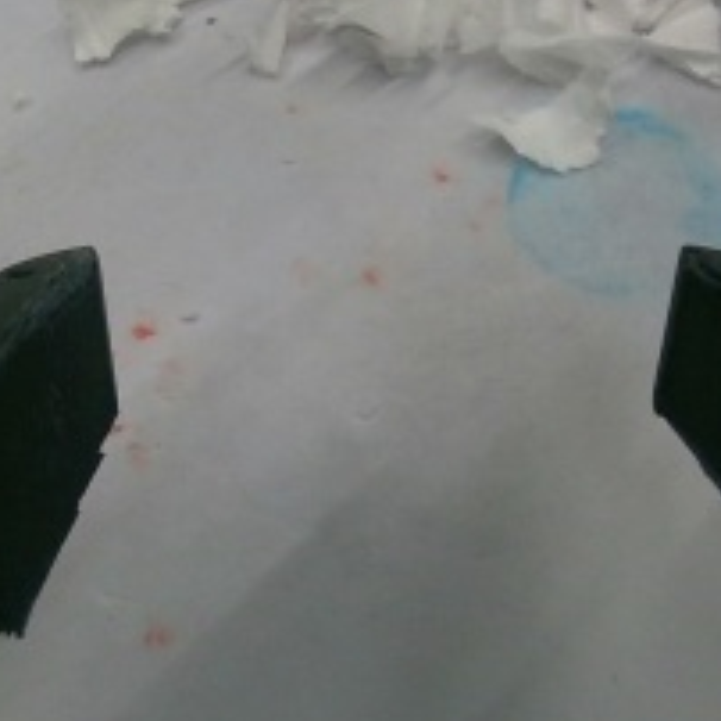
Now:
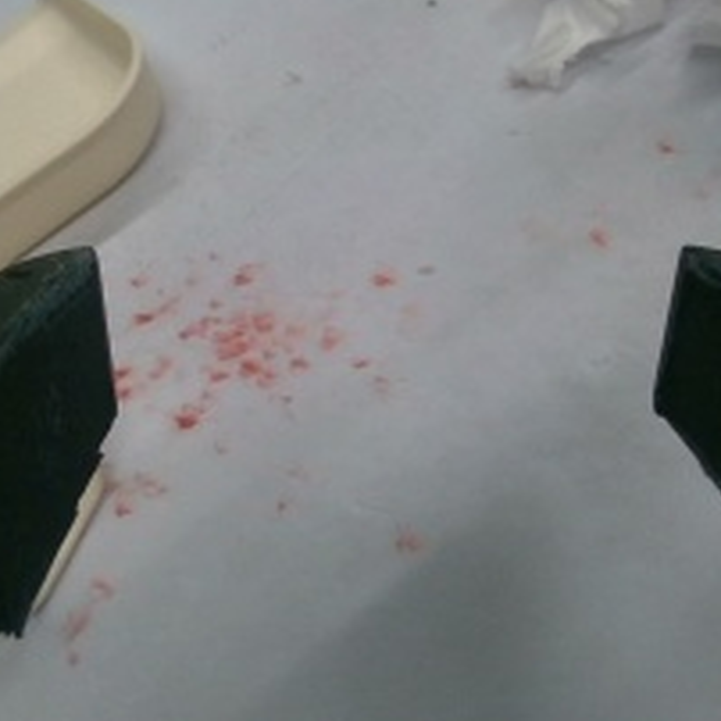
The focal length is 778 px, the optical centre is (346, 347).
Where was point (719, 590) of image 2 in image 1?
[483, 662]
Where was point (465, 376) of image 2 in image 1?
[229, 437]
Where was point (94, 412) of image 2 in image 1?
on the gripper
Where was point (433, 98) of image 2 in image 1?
[207, 125]
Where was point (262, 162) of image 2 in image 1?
[19, 199]
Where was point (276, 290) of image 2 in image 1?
hidden
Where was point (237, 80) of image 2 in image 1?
out of view
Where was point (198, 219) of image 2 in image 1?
out of view
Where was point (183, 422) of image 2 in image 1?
out of view
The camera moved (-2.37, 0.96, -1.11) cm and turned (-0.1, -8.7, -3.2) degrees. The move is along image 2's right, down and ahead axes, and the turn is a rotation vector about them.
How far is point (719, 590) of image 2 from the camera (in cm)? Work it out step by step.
Match in image 1: (483, 662)
Lens distortion: small
Without the rotation = (483, 662) rotated by (0.1, 8.7, 3.2) degrees = (590, 683)
Shift in x = 590 - 719 = -129 px
Pixels from centre = 590 - 346 = 244 px
Depth = (focal length * move right - pixels from centre * move ahead) / shift = (778 * (-2.37) - 244 * (-1.11)) / (-129) = (-1843.86 - (-270.84)) / (-129) = -1573.02 / (-129) = 12.2 cm
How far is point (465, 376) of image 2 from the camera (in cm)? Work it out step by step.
Match in image 1: (229, 437)
Lens distortion: small
Without the rotation = (229, 437) rotated by (0.1, 8.7, 3.2) degrees = (343, 431)
Shift in x = 343 - 465 = -122 px
Pixels from centre = 343 - 346 = -3 px
Depth = (focal length * move right - pixels from centre * move ahead) / shift = (778 * (-2.37) - (-3) * (-1.11)) / (-122) = (-1843.86 - 3.33) / (-122) = -1847.19 / (-122) = 15.1 cm
